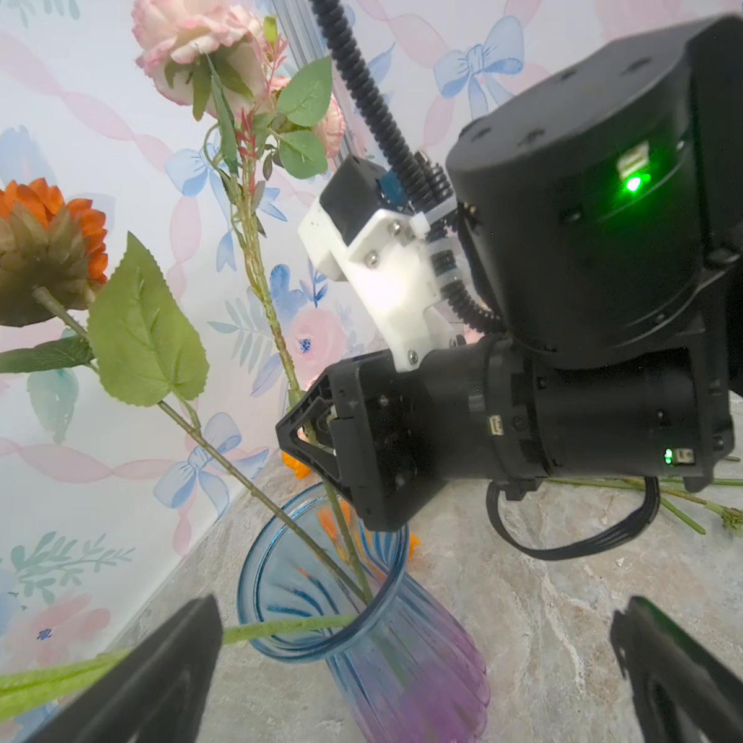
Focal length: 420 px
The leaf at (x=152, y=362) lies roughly 236 millimeters from the fingertips.
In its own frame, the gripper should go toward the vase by 6 millimeters to the left and 171 millimeters down.
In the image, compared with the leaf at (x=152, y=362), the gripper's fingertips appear lower.
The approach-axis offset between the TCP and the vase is 95 millimeters.
